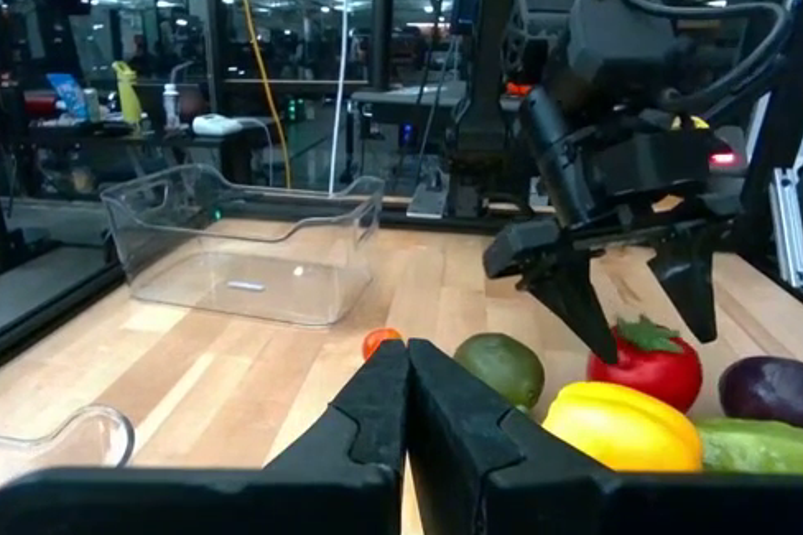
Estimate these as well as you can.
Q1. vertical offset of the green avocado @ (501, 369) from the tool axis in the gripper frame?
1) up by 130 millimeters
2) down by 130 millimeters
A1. 2)

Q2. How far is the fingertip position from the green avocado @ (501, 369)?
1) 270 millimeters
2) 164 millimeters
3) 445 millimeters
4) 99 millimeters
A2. 1)

